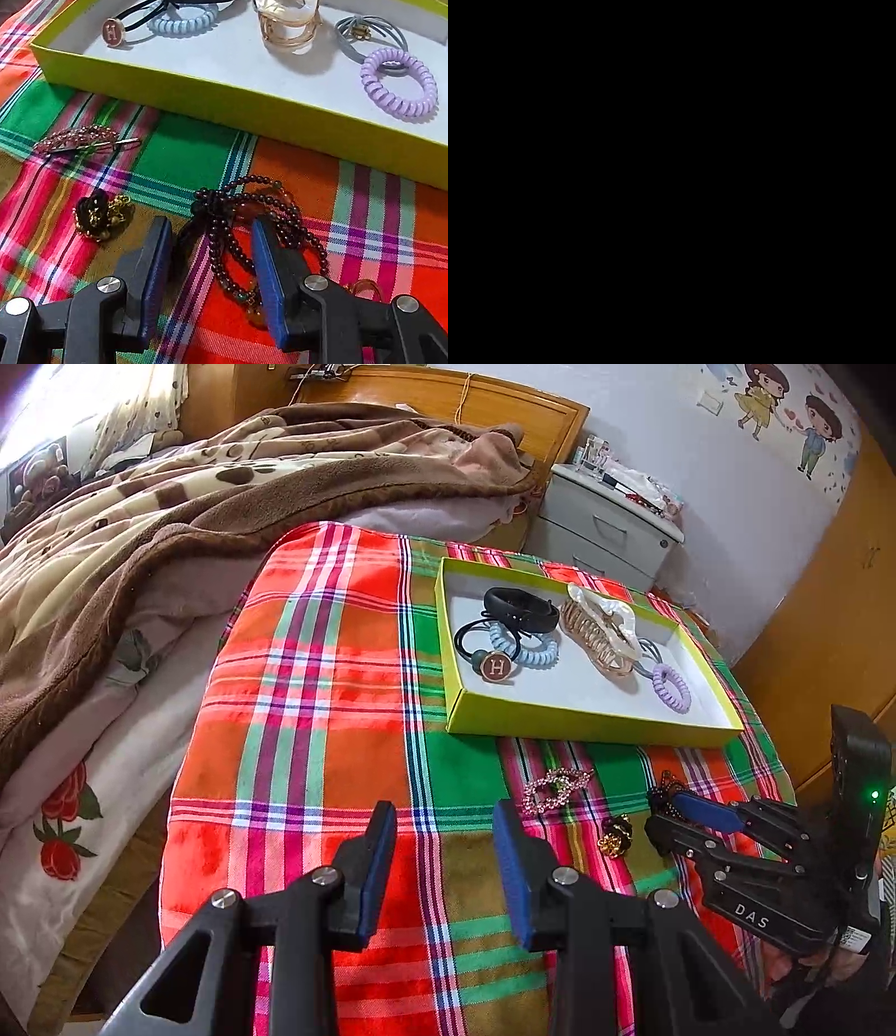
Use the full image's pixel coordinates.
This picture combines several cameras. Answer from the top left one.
> distance from camera to the pink rhinestone clip at pixel [81, 136] in cm?
15.5 centimetres
> distance from camera to the plaid cloth at pixel [435, 263] in cm?
11.4 centimetres
> distance from camera to the yellow-green tray at pixel [191, 83] in cm?
12.9 centimetres
> distance from camera to point [441, 10] in cm?
16.5 centimetres
> distance from camera to point [238, 72] in cm?
16.8 centimetres
